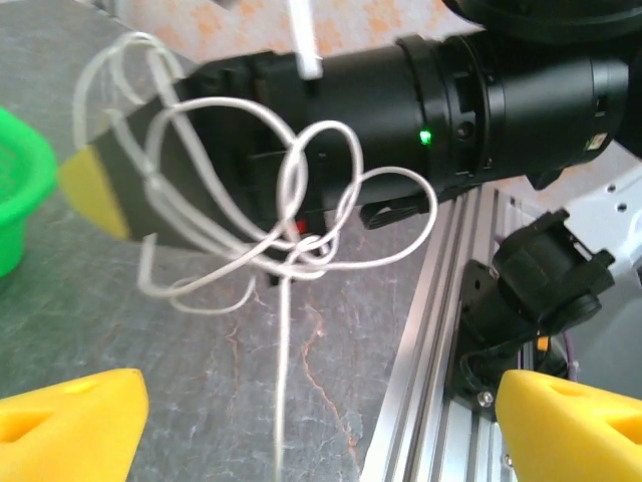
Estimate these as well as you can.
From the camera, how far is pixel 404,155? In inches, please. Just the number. 5.2
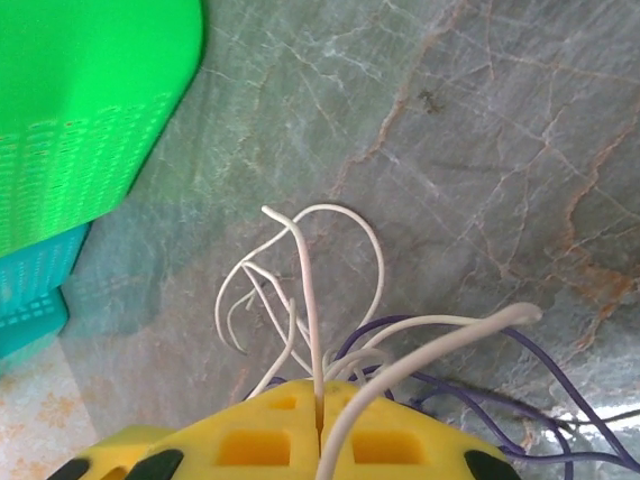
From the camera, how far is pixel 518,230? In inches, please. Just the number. 4.3
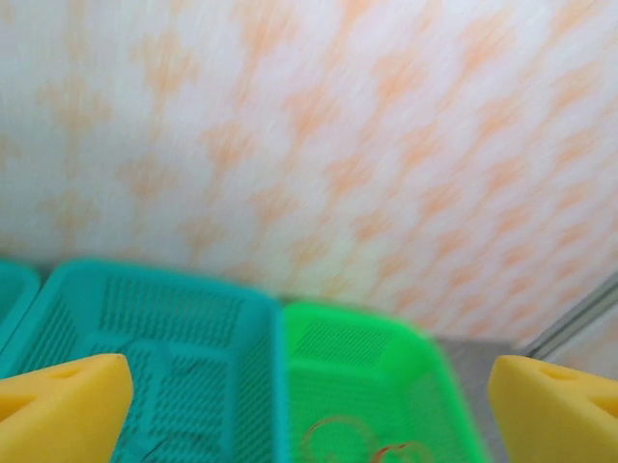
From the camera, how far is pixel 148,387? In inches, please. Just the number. 17.8
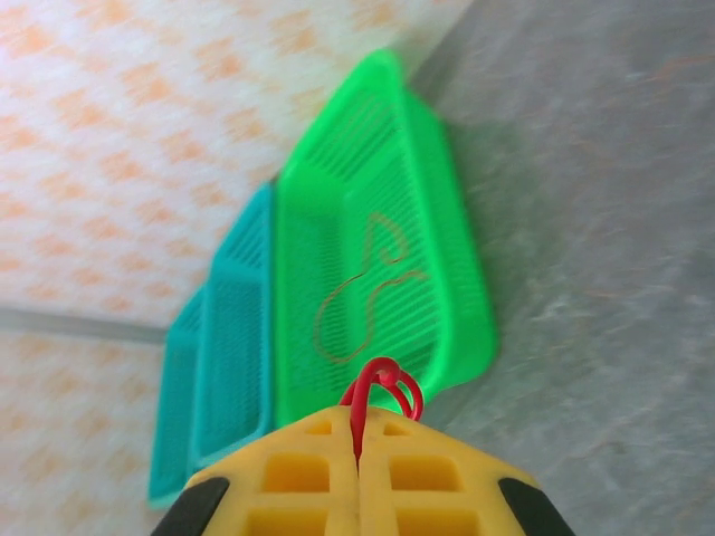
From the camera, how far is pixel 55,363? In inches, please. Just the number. 32.2
